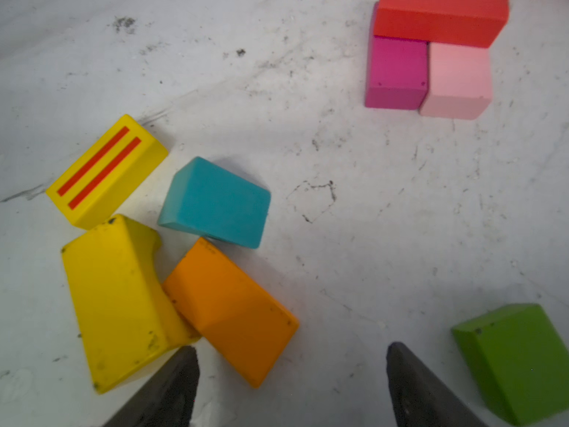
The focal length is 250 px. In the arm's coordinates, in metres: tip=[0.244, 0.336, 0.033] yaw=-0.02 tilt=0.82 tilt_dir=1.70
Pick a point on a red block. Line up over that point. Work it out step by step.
Red block: at (437, 21)
Where the gripper would land: (292, 349)
Error right in the image ≈ 0.077 m
Error up in the image ≈ 0.142 m
Image right, in the arm's axes = (cos(yaw), sin(yaw)) = (cos(-0.02), sin(-0.02)) = (1.000, -0.020)
Image up, in the arm's axes = (-sin(yaw), cos(yaw)) = (0.020, 1.000)
Move = error right * image right + error up * image up = 0.077 * (1.000, -0.020) + 0.142 * (0.020, 1.000) = (0.080, 0.140) m
Goal = tip + move = (0.244, 0.336) + (0.080, 0.140) = (0.324, 0.476) m
Length of the move = sqrt(0.080^2 + 0.140^2) = 0.161 m
Lined up before moving (within 0.02 m)? 0.161 >= 0.02, so no
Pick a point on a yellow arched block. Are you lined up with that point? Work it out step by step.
Yellow arched block: at (119, 303)
Where the gripper would land: (292, 349)
Error right in the image ≈ -0.063 m
Error up in the image ≈ 0.018 m
Image right, in the arm's axes = (cos(yaw), sin(yaw)) = (cos(-0.02), sin(-0.02)) = (1.000, -0.020)
Image up, in the arm's axes = (-sin(yaw), cos(yaw)) = (0.020, 1.000)
Move = error right * image right + error up * image up = -0.063 * (1.000, -0.020) + 0.018 * (0.020, 1.000) = (-0.063, 0.019) m
Goal = tip + move = (0.244, 0.336) + (-0.063, 0.019) = (0.181, 0.355) m
Length of the move = sqrt((-0.063)^2 + 0.019^2) = 0.066 m
Lined up (within 0.02 m)? 0.066 >= 0.02, so no
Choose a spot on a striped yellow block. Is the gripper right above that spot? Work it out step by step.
Striped yellow block: at (108, 172)
Where the gripper would land: (292, 349)
Error right in the image ≈ -0.095 m
Error up in the image ≈ 0.078 m
Image right, in the arm's axes = (cos(yaw), sin(yaw)) = (cos(-0.02), sin(-0.02)) = (1.000, -0.020)
Image up, in the arm's axes = (-sin(yaw), cos(yaw)) = (0.020, 1.000)
Move = error right * image right + error up * image up = -0.095 * (1.000, -0.020) + 0.078 * (0.020, 1.000) = (-0.093, 0.080) m
Goal = tip + move = (0.244, 0.336) + (-0.093, 0.080) = (0.151, 0.416) m
Length of the move = sqrt((-0.093)^2 + 0.080^2) = 0.123 m
Lined up (within 0.02 m)? 0.123 >= 0.02, so no
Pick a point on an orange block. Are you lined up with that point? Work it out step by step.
Orange block: at (231, 310)
Where the gripper would land: (292, 349)
Error right in the image ≈ -0.024 m
Error up in the image ≈ 0.015 m
Image right, in the arm's axes = (cos(yaw), sin(yaw)) = (cos(-0.02), sin(-0.02)) = (1.000, -0.020)
Image up, in the arm's axes = (-sin(yaw), cos(yaw)) = (0.020, 1.000)
Move = error right * image right + error up * image up = -0.024 * (1.000, -0.020) + 0.015 * (0.020, 1.000) = (-0.024, 0.015) m
Goal = tip + move = (0.244, 0.336) + (-0.024, 0.015) = (0.220, 0.351) m
Length of the move = sqrt((-0.024)^2 + 0.015^2) = 0.028 m
Lined up (within 0.02 m)? 0.028 >= 0.02, so no
